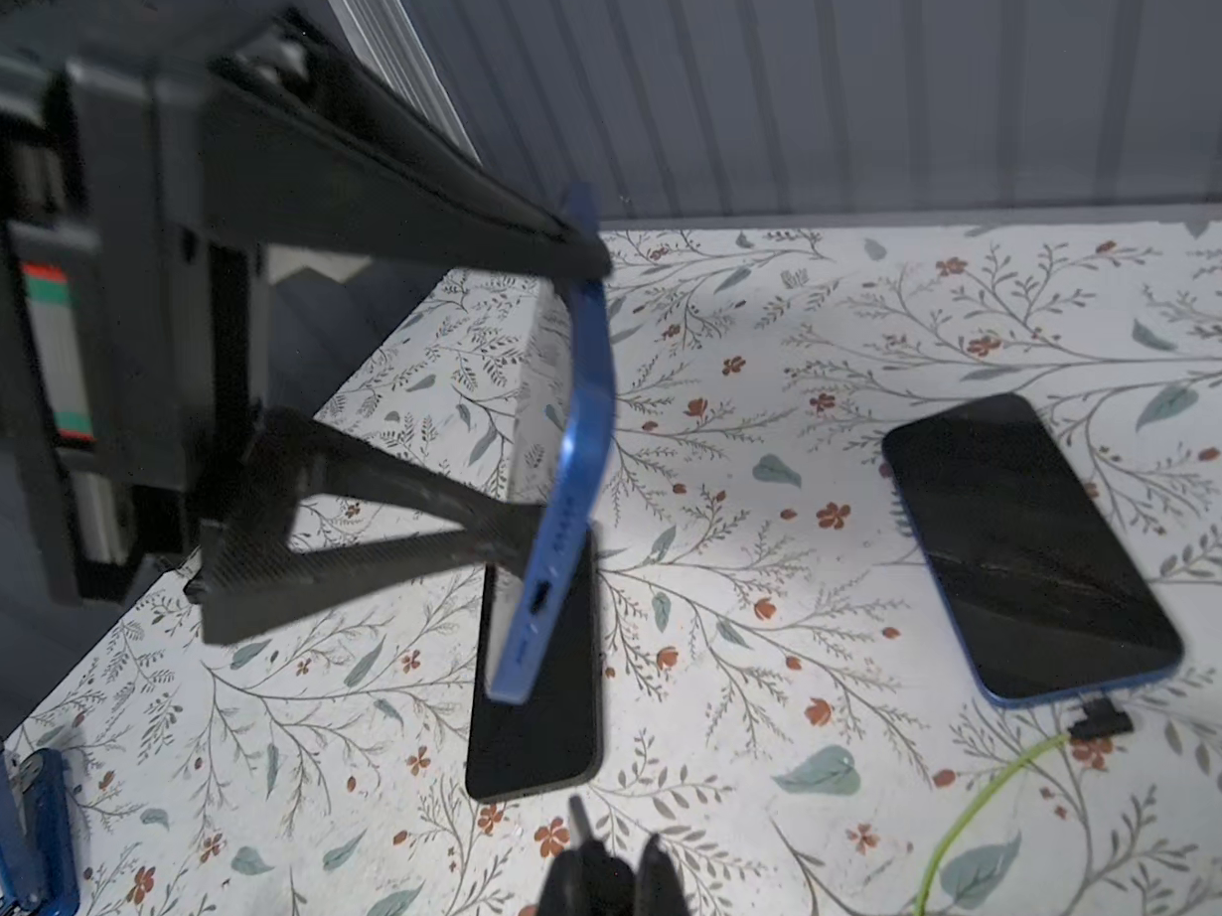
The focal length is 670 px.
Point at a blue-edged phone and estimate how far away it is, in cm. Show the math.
Pixel: (1063, 629)
Opposite edges: (940, 589), (1105, 520)
Size in the image = √((1105 − 940)² + (589 − 520)²) = 179 px
Real size ≈ 7.2 cm
Distance from the camera = focal length × real size ÷ size in the image = 670 × 7.2 ÷ 179 = 26.9 cm
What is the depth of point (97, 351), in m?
0.100
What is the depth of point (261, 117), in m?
0.090
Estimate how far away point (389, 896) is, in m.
0.311
